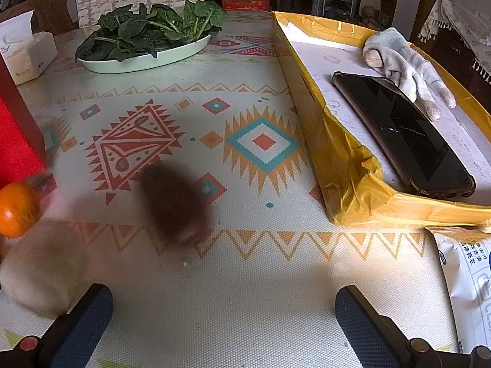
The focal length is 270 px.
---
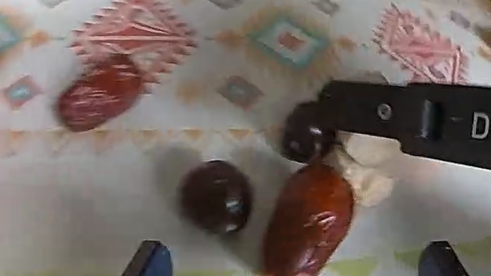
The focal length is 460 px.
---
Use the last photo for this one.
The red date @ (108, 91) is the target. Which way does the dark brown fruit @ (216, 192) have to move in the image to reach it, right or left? left
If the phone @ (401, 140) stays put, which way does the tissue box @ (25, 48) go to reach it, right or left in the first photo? right
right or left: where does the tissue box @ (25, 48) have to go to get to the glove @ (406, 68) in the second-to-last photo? right
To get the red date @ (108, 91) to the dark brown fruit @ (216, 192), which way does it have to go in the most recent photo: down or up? down
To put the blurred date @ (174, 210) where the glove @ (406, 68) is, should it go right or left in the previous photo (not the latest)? right
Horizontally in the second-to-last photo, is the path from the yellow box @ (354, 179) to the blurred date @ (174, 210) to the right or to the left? left
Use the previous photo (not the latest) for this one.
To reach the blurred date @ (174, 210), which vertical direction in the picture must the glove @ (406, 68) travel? down
